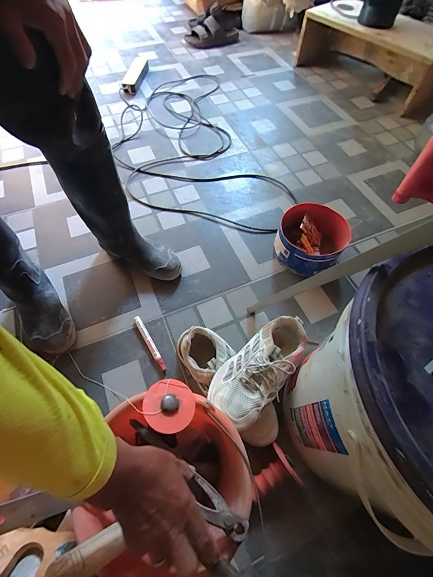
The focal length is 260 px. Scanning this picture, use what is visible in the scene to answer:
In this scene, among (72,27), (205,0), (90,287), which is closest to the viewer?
(72,27)

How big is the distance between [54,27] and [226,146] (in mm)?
804

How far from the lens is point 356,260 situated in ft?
0.945

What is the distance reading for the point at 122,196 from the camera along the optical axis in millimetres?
561

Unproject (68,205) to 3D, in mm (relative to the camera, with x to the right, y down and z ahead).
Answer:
(-472, -264, 841)

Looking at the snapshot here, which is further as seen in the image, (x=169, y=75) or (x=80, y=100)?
(x=169, y=75)

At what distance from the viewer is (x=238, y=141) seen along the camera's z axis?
105.0 centimetres

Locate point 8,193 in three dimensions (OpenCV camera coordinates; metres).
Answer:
(-0.697, -0.317, 0.883)

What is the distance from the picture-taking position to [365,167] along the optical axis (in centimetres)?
98.2

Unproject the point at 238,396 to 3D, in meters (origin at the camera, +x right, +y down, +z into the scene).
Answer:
(0.038, 0.189, 0.463)

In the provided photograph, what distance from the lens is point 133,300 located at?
2.226 feet

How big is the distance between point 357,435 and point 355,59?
6.202 feet

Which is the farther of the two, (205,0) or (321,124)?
(205,0)

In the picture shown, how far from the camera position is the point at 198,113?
1.135m

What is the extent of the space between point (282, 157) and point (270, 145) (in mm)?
78

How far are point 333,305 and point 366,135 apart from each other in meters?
0.905

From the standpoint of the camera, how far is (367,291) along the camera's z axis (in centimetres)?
25.2

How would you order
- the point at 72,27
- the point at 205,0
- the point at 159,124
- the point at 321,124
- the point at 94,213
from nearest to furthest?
the point at 72,27 < the point at 94,213 < the point at 159,124 < the point at 321,124 < the point at 205,0

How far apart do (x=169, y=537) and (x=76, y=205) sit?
1.959 ft

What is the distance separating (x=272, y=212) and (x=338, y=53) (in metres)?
1.262

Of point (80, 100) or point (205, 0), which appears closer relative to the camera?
point (80, 100)

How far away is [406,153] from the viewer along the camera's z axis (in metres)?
1.079

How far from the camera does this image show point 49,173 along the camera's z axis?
2.969ft
